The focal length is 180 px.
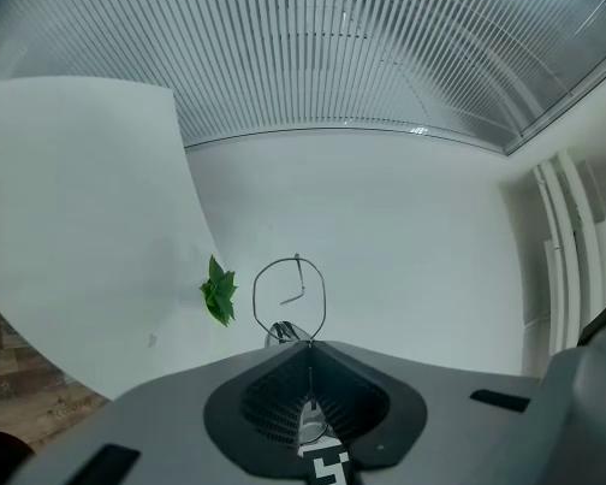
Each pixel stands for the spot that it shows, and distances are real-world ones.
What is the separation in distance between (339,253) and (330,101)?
0.556 metres

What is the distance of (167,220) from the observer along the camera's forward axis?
0.413 metres

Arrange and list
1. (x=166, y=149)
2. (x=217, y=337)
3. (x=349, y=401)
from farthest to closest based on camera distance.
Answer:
(x=217, y=337)
(x=166, y=149)
(x=349, y=401)

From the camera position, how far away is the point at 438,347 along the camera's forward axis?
0.646 m

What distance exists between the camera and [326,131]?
0.634 m

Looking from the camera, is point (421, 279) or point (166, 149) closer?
point (166, 149)

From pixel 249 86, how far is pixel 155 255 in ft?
1.801

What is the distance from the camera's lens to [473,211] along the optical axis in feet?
2.055

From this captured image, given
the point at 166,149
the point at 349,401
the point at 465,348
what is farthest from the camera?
the point at 465,348

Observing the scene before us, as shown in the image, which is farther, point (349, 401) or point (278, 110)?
point (278, 110)

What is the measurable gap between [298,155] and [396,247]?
1.743 feet

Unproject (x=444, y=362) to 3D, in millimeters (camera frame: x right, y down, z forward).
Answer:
(689, 595, 638)

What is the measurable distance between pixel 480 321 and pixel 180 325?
126.0cm

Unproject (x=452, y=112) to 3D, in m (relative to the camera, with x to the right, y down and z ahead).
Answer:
(0.549, -0.500, 0.470)

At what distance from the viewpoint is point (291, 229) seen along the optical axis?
2.373ft

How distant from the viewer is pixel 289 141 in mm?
658

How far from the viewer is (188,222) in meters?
0.489

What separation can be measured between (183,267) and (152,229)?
13.0 centimetres

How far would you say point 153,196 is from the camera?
37.6 cm

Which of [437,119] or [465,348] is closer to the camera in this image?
[437,119]

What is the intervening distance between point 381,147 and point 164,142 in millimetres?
732

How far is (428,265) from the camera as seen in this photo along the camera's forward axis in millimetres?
665

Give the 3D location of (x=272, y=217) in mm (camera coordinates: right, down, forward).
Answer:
(-124, -102, 725)
